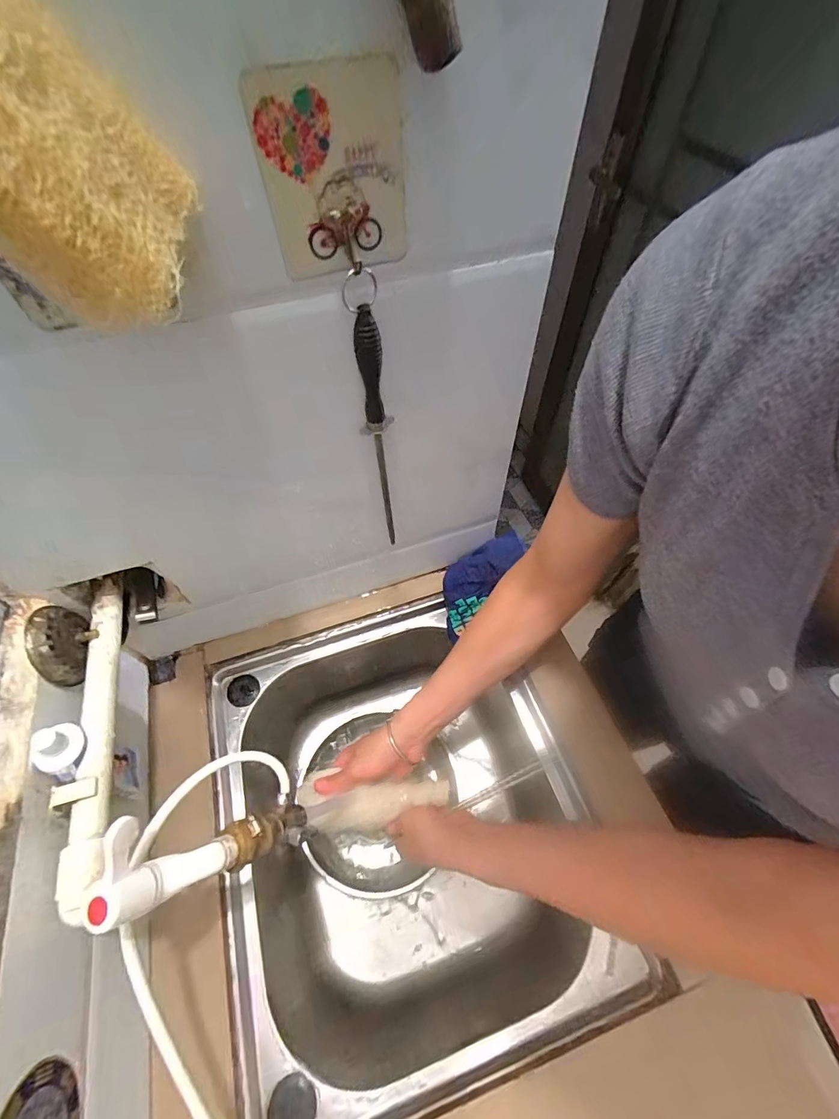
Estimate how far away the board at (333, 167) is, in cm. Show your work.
Edges: (323, 58), (323, 275)
True size ≈ 11.5 cm
Size in pixels = 275 − 58 = 217 px
Focal length ≈ 430 px
Depth = focal length × true size / size in pixels = 430 × 11.5 / 217 = 22.8 cm
